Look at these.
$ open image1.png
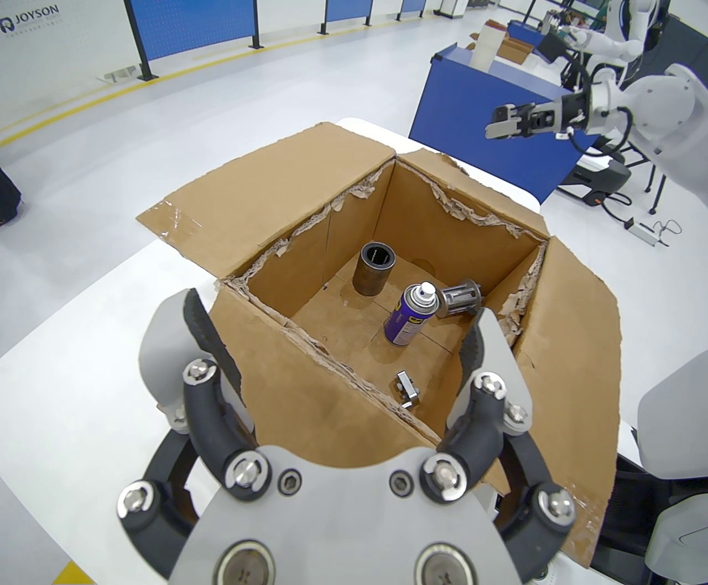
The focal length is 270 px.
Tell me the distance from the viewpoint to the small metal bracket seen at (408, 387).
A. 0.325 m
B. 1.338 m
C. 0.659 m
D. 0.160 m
A. 0.325 m
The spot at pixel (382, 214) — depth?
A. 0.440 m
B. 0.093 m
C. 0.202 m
A. 0.440 m
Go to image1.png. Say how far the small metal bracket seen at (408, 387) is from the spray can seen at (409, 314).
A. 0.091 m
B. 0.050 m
A. 0.091 m
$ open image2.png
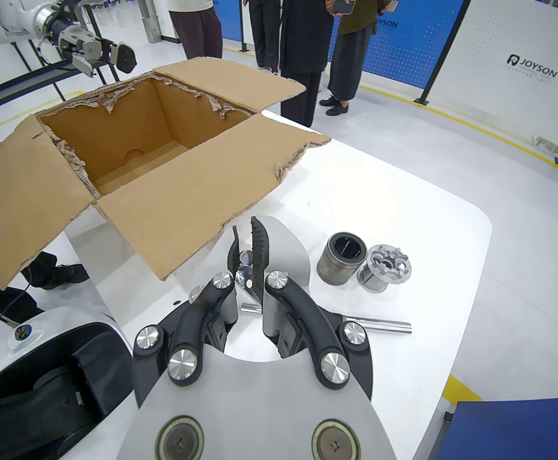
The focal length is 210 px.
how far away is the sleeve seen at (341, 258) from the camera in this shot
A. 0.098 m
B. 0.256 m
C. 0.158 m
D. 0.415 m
B. 0.256 m
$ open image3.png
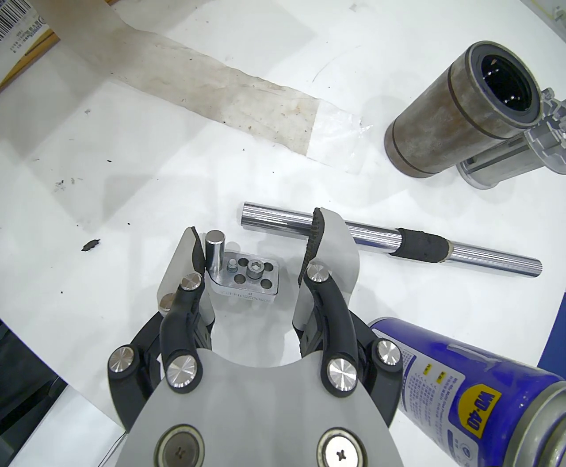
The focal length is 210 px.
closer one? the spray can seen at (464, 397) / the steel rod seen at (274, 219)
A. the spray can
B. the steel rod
A. the spray can
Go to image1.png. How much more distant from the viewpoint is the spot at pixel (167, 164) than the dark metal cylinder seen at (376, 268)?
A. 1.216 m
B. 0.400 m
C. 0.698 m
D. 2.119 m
A. 1.216 m
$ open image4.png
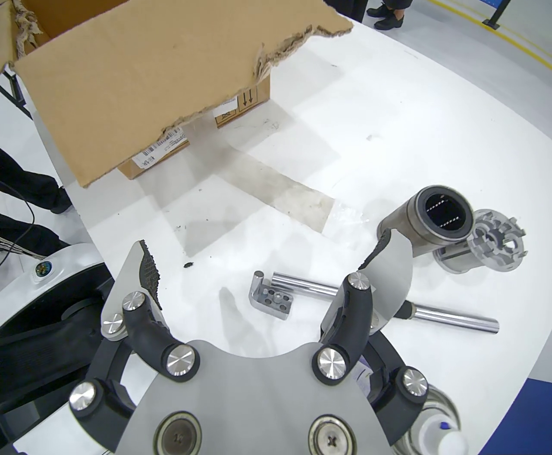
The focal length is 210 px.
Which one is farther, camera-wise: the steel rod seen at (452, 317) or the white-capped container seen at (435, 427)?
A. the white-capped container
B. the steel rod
B. the steel rod
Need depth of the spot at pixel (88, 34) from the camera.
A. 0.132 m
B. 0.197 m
A. 0.132 m
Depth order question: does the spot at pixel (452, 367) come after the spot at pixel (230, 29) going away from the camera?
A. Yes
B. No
A. Yes
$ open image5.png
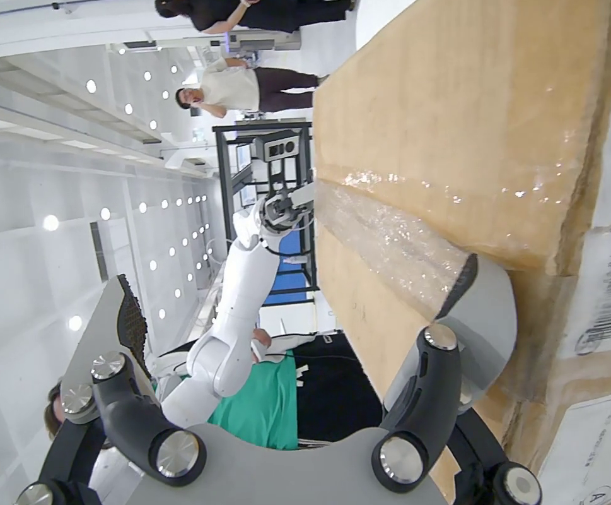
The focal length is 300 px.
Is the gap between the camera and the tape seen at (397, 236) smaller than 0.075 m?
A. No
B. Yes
A. No
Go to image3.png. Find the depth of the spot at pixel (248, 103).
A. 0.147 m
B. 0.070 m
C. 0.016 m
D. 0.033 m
A. 0.147 m
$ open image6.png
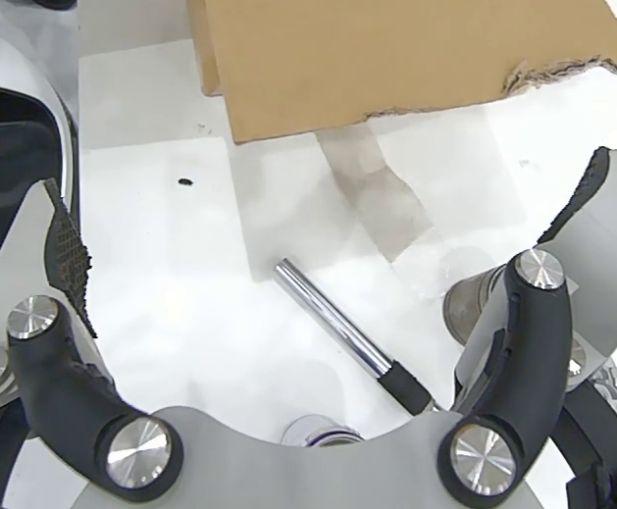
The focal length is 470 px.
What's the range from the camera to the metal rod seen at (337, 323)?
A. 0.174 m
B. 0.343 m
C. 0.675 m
B. 0.343 m
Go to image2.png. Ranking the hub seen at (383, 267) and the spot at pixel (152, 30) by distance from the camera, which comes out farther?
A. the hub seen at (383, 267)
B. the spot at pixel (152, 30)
B. the spot at pixel (152, 30)
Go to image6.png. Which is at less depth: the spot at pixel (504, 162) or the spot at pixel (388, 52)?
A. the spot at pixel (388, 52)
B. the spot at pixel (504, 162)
A. the spot at pixel (388, 52)
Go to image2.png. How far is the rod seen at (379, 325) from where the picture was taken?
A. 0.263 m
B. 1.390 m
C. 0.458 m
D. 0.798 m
A. 0.263 m
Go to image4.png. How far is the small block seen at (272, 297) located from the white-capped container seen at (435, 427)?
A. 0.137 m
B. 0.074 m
A. 0.137 m
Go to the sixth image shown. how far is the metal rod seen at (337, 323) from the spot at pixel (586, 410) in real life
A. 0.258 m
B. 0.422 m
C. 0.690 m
A. 0.258 m
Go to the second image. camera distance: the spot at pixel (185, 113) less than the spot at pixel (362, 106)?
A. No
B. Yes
B. Yes
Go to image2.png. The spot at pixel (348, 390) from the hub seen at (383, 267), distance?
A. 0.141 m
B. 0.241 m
B. 0.241 m
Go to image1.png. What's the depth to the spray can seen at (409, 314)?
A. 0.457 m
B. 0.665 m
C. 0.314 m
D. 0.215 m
C. 0.314 m
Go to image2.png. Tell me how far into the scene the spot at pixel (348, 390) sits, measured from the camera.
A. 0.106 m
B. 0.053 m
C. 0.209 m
B. 0.053 m
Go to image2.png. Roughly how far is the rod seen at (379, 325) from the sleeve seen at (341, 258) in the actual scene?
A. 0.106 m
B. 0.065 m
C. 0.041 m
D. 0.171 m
A. 0.106 m
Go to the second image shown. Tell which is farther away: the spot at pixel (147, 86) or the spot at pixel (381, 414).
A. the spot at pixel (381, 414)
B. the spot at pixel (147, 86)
B. the spot at pixel (147, 86)
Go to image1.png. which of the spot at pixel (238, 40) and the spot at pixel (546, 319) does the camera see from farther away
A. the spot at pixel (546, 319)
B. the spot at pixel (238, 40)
B. the spot at pixel (238, 40)
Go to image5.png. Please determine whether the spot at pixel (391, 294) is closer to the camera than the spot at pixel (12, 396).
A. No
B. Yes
B. Yes
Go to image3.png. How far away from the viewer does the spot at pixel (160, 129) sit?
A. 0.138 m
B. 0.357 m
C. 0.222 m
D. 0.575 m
A. 0.138 m
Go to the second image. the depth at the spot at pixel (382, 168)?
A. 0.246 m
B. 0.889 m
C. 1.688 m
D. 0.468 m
D. 0.468 m
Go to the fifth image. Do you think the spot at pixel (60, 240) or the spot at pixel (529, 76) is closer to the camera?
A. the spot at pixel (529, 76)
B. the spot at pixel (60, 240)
A. the spot at pixel (529, 76)
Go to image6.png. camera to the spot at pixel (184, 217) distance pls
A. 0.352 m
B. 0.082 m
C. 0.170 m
A. 0.352 m
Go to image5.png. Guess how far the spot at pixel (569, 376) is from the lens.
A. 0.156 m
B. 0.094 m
B. 0.094 m
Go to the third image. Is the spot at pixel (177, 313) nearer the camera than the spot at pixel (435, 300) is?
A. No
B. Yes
B. Yes
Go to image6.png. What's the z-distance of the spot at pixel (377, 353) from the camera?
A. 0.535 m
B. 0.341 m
B. 0.341 m
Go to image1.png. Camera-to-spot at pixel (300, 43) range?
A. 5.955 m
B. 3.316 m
B. 3.316 m
